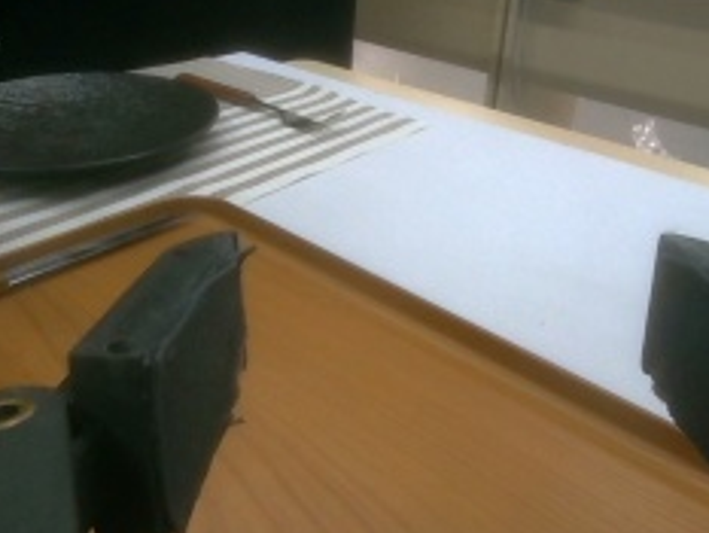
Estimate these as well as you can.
**Which lies at a shorter distance from the camera: the point at (x=345, y=263) or the point at (x=625, y=120)? Reply in plain English.**
Weighing the point at (x=345, y=263) against the point at (x=625, y=120) for camera distance, the nearer is the point at (x=345, y=263).

**Which lies at a shorter distance from the camera: the point at (x=281, y=245) or the point at (x=573, y=412)? Reply in plain English.**
Weighing the point at (x=281, y=245) against the point at (x=573, y=412) for camera distance, the nearer is the point at (x=573, y=412).

**Which lies at a shorter distance from the camera: the point at (x=162, y=102) or the point at (x=643, y=62)? Reply in plain English.**
Weighing the point at (x=162, y=102) against the point at (x=643, y=62) for camera distance, the nearer is the point at (x=162, y=102).

